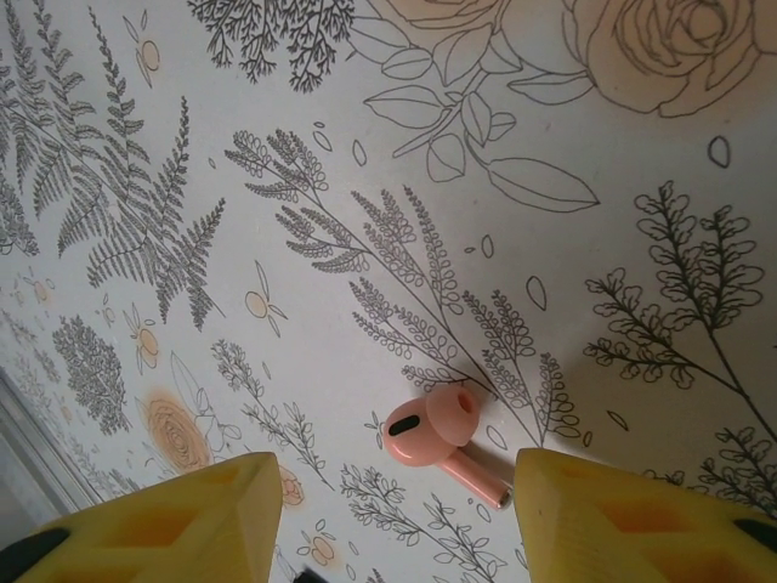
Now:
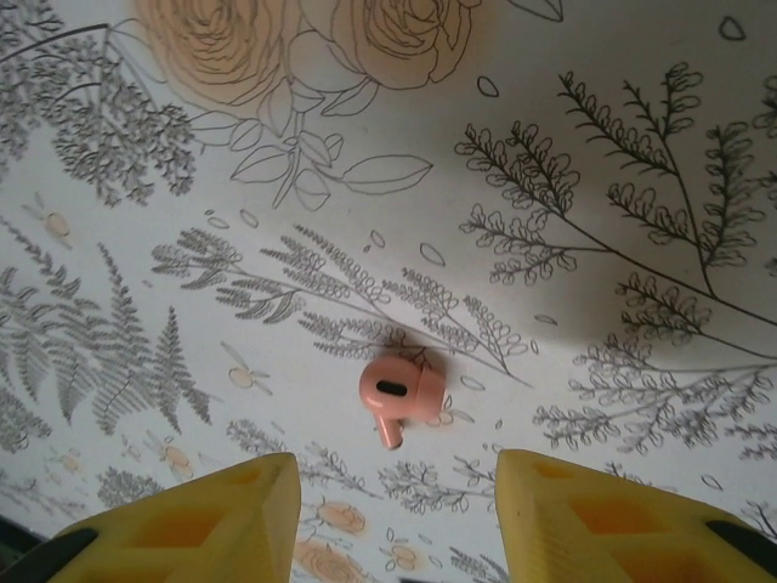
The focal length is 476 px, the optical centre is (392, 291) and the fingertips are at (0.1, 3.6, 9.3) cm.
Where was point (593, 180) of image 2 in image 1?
[772, 311]
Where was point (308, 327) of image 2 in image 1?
[357, 294]
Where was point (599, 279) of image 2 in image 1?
[706, 413]
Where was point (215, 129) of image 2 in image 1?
[377, 41]
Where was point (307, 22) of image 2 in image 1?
out of view
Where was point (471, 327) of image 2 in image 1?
[532, 385]
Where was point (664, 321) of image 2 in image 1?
[750, 490]
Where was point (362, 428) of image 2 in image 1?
[352, 418]
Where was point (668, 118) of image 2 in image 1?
out of view
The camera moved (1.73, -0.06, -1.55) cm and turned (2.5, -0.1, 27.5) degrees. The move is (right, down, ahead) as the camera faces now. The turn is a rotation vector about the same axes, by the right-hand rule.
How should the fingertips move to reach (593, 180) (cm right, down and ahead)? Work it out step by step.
Match in image 1: (772, 311)
Lens distortion: small
Corrected for the turn = (772, 311) rotated by (-2.5, 0.1, -27.5) degrees = (743, 154)
Disparity in x = 743 - 593 = 150 px
Pixels from centre = 743 - 392 = 351 px
Depth = (focal length * move right - pixels from centre * move ahead) / disparity = (476 * 1.73 - 351 * (-1.55)) / 150 = (823.48 - (-544.05)) / 150 = 1367.53 / 150 = 9.1 cm
Right of the camera = (x - centre x) * depth / focal length = (593 - 392) * 9.1 / 476 = 3.8 cm
Down from the camera = (y - centre y) * depth / focal length = (180 - 291) * 9.1 / 476 = -2.1 cm
From the fingertips = (right, down, depth) - fingertips = (3.8, -2.1, 9.1) - (0.1, 3.6, 9.3) = (3.7, -5.7, -0.2) cm
Between the fingers? no
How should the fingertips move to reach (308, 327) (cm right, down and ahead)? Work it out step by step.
Match in image 1: (357, 294)
Lens distortion: small
Corrected for the turn = (357, 294) rotated by (-2.5, 0.1, -27.5) degrees = (368, 330)
Disparity in x = 368 - 308 = 60 px
Pixels from centre = 368 - 392 = -24 px
Depth = (focal length * move right - pixels from centre * move ahead) / disparity = (476 * 1.73 - (-24) * (-1.55)) / 60 = (823.48 - 37.2) / 60 = 786.28 / 60 = 13.1 cm
Right of the camera = (x - centre x) * depth / focal length = (308 - 392) * 13.1 / 476 = -2.3 cm
Down from the camera = (y - centre y) * depth / focal length = (327 - 291) * 13.1 / 476 = 1.0 cm
From the fingertips = (right, down, depth) - fingertips = (-2.3, 1.0, 13.1) - (0.1, 3.6, 9.3) = (-2.4, -2.6, 3.8) cm
Between the fingers? no
